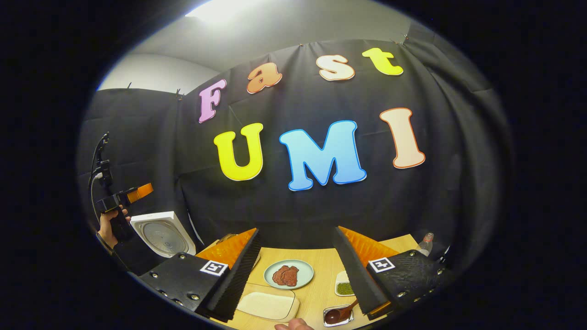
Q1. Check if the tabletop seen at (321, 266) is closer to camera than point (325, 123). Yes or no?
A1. yes

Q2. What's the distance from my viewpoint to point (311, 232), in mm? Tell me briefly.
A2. Point (311, 232) lies at roughly 659 mm from the camera.

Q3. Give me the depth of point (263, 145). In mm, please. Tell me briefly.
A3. The distance from the camera to point (263, 145) is 709 mm.

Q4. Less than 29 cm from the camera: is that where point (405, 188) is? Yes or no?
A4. no

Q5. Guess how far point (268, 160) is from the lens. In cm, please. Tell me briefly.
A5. Measured from the camera, point (268, 160) is 70.3 cm away.

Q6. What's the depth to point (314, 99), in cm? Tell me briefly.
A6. From where the picture was taken, point (314, 99) is about 63.8 cm away.

